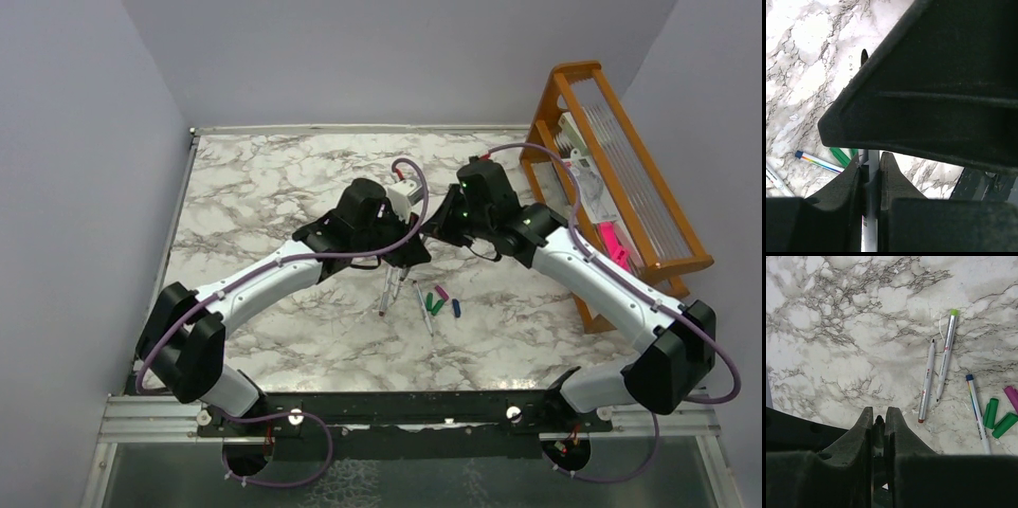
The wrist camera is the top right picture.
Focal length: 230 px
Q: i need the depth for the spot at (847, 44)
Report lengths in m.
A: Approx. 0.335 metres
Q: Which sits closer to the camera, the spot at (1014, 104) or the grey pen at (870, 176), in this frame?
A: The spot at (1014, 104)
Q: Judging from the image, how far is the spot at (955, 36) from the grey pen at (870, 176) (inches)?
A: Approx. 2.6 inches
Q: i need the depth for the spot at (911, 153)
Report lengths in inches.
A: Approx. 3.5 inches
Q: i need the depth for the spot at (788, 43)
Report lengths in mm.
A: Approx. 295 millimetres
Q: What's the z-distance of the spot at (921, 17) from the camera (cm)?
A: Approx. 6.8 centimetres
